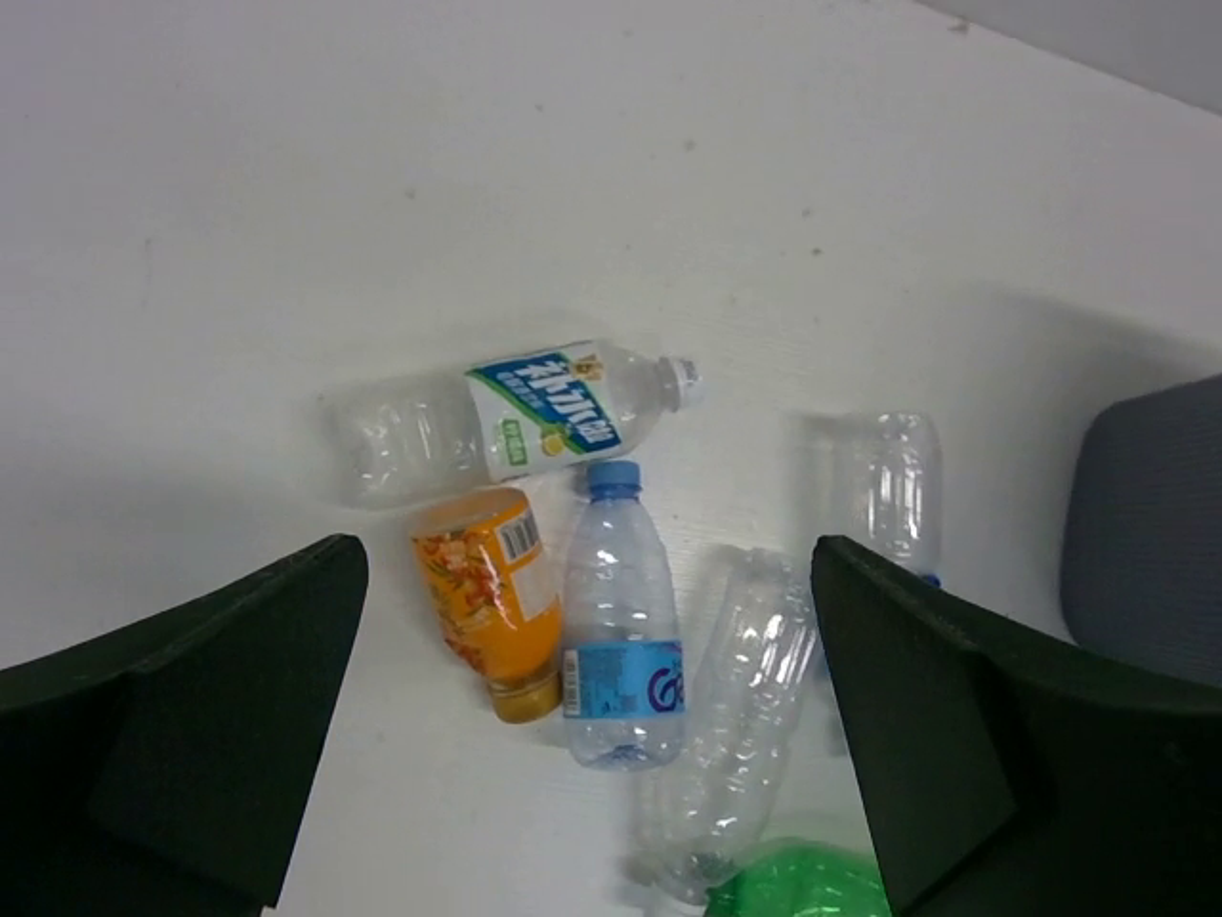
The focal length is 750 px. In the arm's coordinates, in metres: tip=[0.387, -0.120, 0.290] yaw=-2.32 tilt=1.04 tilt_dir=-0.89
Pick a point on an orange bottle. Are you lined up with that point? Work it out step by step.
Orange bottle: at (485, 572)
Spot straight below the gripper: (499, 563)
Offset right in the picture ≈ -0.007 m
Offset up in the picture ≈ -0.004 m
Picture right, in the arm's axes = (cos(yaw), sin(yaw)) = (cos(-2.32), sin(-2.32)) = (-0.681, -0.732)
Picture up, in the arm's axes = (-sin(yaw), cos(yaw)) = (0.732, -0.681)
Move = offset right × picture right + offset up × picture up = -0.007 × (-0.681, -0.732) + (-0.004) × (0.732, -0.681) = (0.002, 0.008) m
Goal = tip + move = (0.387, -0.120) + (0.002, 0.008) = (0.389, -0.112) m
Length of the move = √(0.002² + 0.008²) = 0.008 m
Lined up (within 0.02 m)? 0.008 < 0.02, so yes
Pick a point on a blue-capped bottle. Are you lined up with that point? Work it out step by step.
Blue-capped bottle: at (621, 644)
Spot straight below the gripper: (499, 563)
Offset right in the picture ≈ 0.061 m
Offset up in the picture ≈ -0.041 m
Picture right, in the arm's axes = (cos(yaw), sin(yaw)) = (cos(-2.32), sin(-2.32)) = (-0.681, -0.732)
Picture up, in the arm's axes = (-sin(yaw), cos(yaw)) = (0.732, -0.681)
Move = offset right × picture right + offset up × picture up = 0.061 × (-0.681, -0.732) + (-0.041) × (0.732, -0.681) = (-0.072, -0.017) m
Goal = tip + move = (0.387, -0.120) + (-0.072, -0.017) = (0.315, -0.137) m
Length of the move = √((-0.072)² + (-0.017)²) = 0.074 m
Lined up (within 0.02 m)? 0.074 ≥ 0.02, so no
